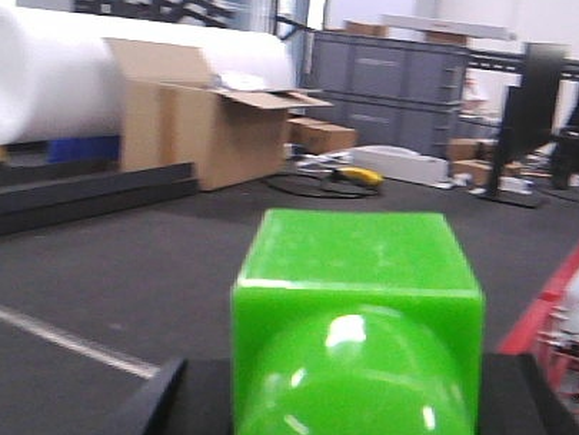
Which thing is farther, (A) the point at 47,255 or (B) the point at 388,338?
(A) the point at 47,255

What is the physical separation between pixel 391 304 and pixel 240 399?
0.02 meters

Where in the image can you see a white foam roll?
[42, 73]

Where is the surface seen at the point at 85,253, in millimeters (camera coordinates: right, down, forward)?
(-360, 64, 1277)

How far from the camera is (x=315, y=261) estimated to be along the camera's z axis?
0.10 metres

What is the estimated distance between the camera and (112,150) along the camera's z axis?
1.89 meters

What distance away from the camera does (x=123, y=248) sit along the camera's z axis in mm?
1321

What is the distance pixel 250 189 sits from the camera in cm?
185.2

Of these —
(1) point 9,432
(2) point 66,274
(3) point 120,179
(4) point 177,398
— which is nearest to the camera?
(4) point 177,398

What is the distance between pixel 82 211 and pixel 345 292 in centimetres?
143.9

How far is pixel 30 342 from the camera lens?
0.93 metres

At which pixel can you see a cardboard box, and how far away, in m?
(205,126), 1.706 m

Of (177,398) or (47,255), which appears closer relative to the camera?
(177,398)

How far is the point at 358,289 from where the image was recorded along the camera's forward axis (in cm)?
9.5

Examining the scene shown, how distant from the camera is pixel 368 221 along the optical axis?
0.12 m

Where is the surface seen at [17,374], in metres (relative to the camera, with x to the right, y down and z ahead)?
(-0.313, 0.181, 0.849)

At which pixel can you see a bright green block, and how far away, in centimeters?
(355, 275), 9.9 centimeters

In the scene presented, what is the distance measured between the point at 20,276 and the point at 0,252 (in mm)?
121

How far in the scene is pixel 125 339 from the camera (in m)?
0.98

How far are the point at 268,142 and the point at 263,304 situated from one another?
1.90 metres
